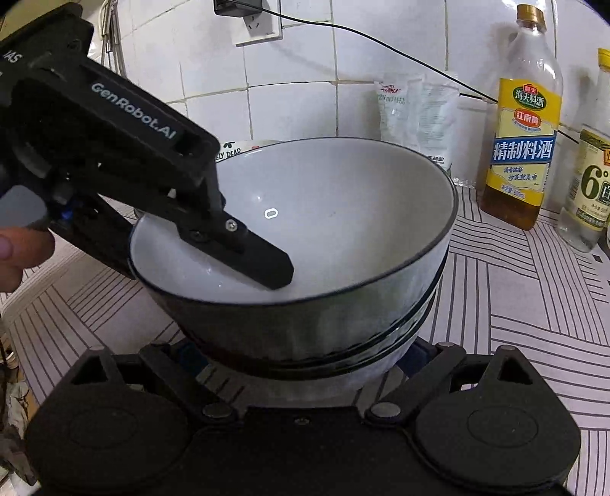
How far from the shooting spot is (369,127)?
350 mm

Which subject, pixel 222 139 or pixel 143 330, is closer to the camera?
pixel 143 330

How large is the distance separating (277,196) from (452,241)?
0.570ft

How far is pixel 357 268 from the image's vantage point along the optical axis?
5.86 inches

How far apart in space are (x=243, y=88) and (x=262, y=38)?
3.72 inches

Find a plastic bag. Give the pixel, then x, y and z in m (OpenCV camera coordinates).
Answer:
(415, 111), at (0.131, -0.181, 0.272)

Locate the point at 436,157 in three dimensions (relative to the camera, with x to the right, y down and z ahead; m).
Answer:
(0.156, -0.128, 0.284)

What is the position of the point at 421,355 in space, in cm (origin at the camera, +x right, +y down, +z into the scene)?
(4.6, 3.2, 9.8)

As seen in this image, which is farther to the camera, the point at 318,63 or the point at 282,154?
the point at 318,63

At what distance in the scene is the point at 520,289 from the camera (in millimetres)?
183

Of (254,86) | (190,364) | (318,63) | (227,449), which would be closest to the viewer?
(227,449)

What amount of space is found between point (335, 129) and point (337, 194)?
27.3 centimetres

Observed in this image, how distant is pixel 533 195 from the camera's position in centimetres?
22.1

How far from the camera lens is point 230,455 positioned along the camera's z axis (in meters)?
0.04

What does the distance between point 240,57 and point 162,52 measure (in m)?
0.20

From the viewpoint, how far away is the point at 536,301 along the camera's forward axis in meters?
0.17

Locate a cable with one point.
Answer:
(305,22)

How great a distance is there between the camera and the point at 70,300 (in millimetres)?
202

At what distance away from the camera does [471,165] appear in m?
0.31
